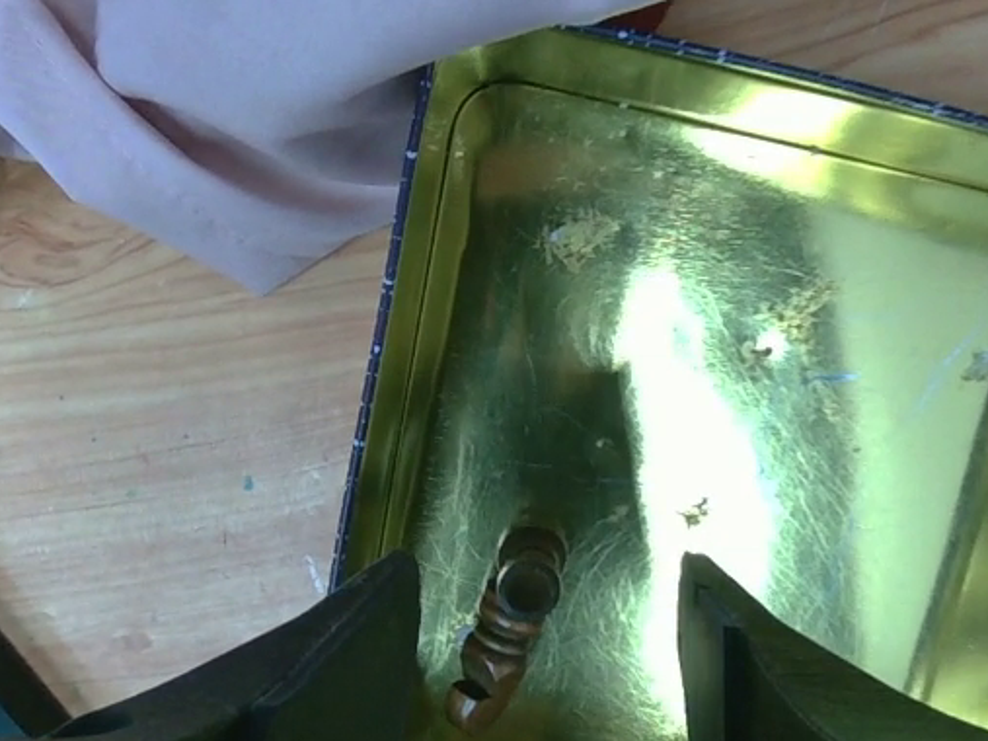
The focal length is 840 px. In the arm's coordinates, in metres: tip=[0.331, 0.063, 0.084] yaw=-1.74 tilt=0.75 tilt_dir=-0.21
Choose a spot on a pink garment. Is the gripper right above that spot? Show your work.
Pink garment: at (207, 112)
Where the gripper would land: (549, 512)
Error right in the picture ≈ -0.062 m
Error up in the picture ≈ 0.083 m
Picture right, in the arm's axes = (cos(yaw), sin(yaw)) = (cos(-1.74), sin(-1.74)) = (-0.168, -0.986)
Picture up, in the arm's axes = (-sin(yaw), cos(yaw)) = (0.986, -0.168)
Move = error right × picture right + error up × picture up = -0.062 × (-0.168, -0.986) + 0.083 × (0.986, -0.168) = (0.092, 0.047) m
Goal = tip + move = (0.331, 0.063) + (0.092, 0.047) = (0.423, 0.110) m
Length of the move = √(0.092² + 0.047²) = 0.103 m
Lined up (within 0.02 m)? 0.103 ≥ 0.02, so no
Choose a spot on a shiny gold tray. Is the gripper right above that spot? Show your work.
Shiny gold tray: at (821, 332)
Where the gripper would land: (549, 512)
Error right in the picture ≈ 0.066 m
Error up in the picture ≈ 0.045 m
Picture right, in the arm's axes = (cos(yaw), sin(yaw)) = (cos(-1.74), sin(-1.74)) = (-0.168, -0.986)
Picture up, in the arm's axes = (-sin(yaw), cos(yaw)) = (0.986, -0.168)
Move = error right × picture right + error up × picture up = 0.066 × (-0.168, -0.986) + 0.045 × (0.986, -0.168) = (0.033, -0.073) m
Goal = tip + move = (0.331, 0.063) + (0.033, -0.073) = (0.364, -0.010) m
Length of the move = √(0.033² + (-0.073)²) = 0.080 m
Lined up (within 0.02 m)? 0.080 ≥ 0.02, so no
